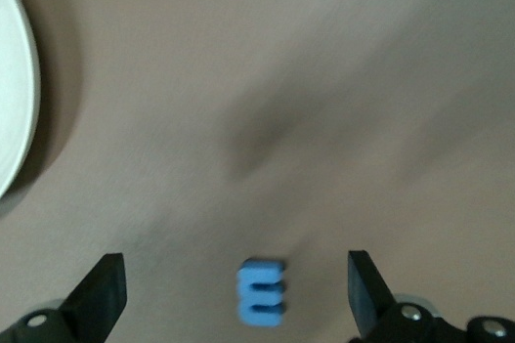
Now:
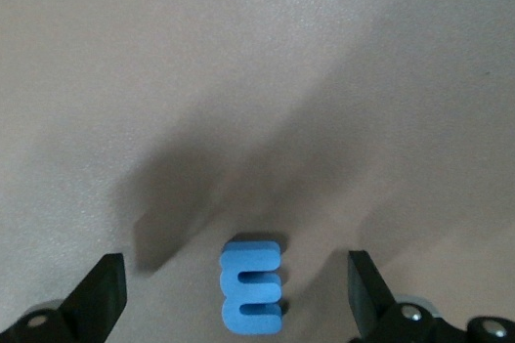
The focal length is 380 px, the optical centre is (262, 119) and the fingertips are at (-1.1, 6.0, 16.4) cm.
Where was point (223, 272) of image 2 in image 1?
[238, 282]
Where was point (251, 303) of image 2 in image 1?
[258, 305]
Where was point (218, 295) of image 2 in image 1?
[234, 298]
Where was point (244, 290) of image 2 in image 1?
[254, 296]
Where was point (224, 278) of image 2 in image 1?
[239, 286]
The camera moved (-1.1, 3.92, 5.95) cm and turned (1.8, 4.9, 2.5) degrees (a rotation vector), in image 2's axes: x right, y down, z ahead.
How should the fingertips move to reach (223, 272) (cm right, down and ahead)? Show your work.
In image 1: (238, 282)
Lens distortion: small
With the camera's turn undone = (238, 282) rotated by (-1.8, -4.9, -2.5) degrees = (212, 299)
Parallax in y = 299 - 272 = 27 px
Pixels from centre = 299 - 119 = 180 px
Depth = (focal length * move down - pixels from centre * move ahead) / parallax = (380 * 3.92 - 180 * 5.95) / 27 = (1489.6 - 1071) / 27 = 418.6 / 27 = 15.5 cm
Right of the camera = (x - centre x) * depth / focal length = (223 - 262) * 15.5 / 380 = -1.6 cm
Down from the camera = (y - centre y) * depth / focal length = (272 - 119) * 15.5 / 380 = 6.2 cm
From the fingertips = (right, down, depth) - fingertips = (-1.6, 6.2, 15.5) - (-1.1, 6.0, 16.4) = (-0.5, 0.2, -0.9) cm
Would closing now pinch that exact spot? yes
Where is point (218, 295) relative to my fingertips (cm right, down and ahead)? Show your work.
In image 1: (234, 298)
Lens distortion: small
With the camera's turn undone = (234, 298) rotated by (-1.8, -4.9, -2.5) degrees = (209, 316)
Parallax in y = 316 - 295 = 21 px
Pixels from centre = 316 - 119 = 197 px
Depth = (focal length * move down - pixels from centre * move ahead) / parallax = (380 * 3.92 - 197 * 5.95) / 21 = (1489.6 - 1172.15) / 21 = 317.45 / 21 = 15.1 cm
Right of the camera = (x - centre x) * depth / focal length = (218 - 262) * 15.1 / 380 = -1.7 cm
Down from the camera = (y - centre y) * depth / focal length = (295 - 119) * 15.1 / 380 = 7.0 cm
From the fingertips = (right, down, depth) - fingertips = (-1.7, 7.0, 15.1) - (-1.1, 6.0, 16.4) = (-0.6, 1.0, -1.3) cm
Would closing now pinch that exact spot? yes
